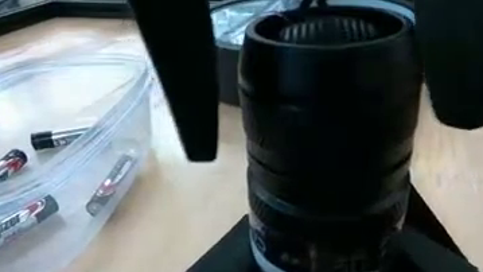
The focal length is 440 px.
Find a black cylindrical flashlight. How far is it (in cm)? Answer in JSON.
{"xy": [330, 80], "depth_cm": 6.2}
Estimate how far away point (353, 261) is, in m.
0.076
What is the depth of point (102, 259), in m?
0.178
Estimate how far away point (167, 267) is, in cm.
17.3
